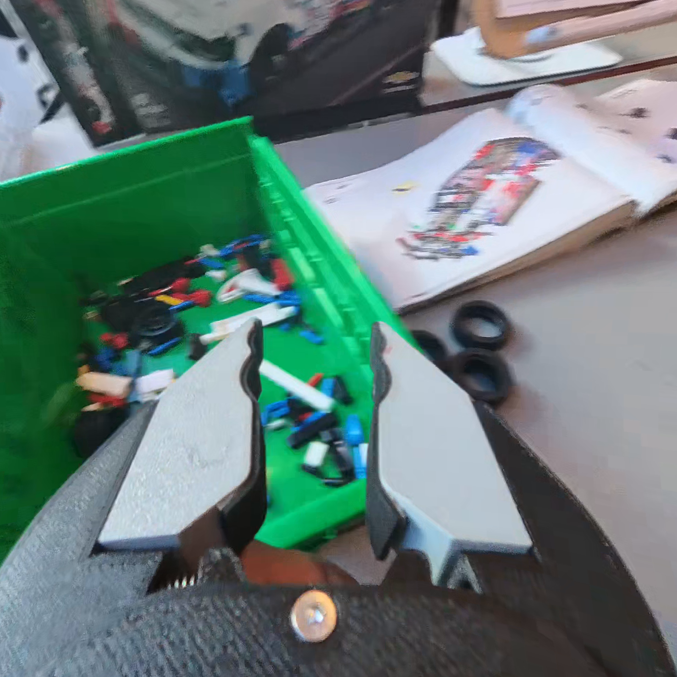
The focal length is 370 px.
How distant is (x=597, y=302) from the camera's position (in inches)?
12.55

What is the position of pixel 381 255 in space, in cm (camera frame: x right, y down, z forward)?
(3.7, -7.1, 33.6)

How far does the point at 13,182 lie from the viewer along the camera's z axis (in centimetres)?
25.5

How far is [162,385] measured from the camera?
10.47 inches

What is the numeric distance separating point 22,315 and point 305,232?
200 millimetres

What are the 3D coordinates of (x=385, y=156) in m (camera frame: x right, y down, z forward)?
(0.053, -0.211, 0.451)

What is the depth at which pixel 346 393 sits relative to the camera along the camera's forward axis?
0.260 m

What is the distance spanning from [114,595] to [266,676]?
2.7cm

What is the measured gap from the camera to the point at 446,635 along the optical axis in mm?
47

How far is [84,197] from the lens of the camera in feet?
0.924

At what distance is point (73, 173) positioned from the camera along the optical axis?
10.58 inches

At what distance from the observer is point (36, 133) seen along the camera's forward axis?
0.505 metres

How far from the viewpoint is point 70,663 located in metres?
0.041

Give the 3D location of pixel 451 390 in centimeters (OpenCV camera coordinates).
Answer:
(2.9, 1.4, 9.8)

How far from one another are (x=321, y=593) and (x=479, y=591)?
0.025 metres
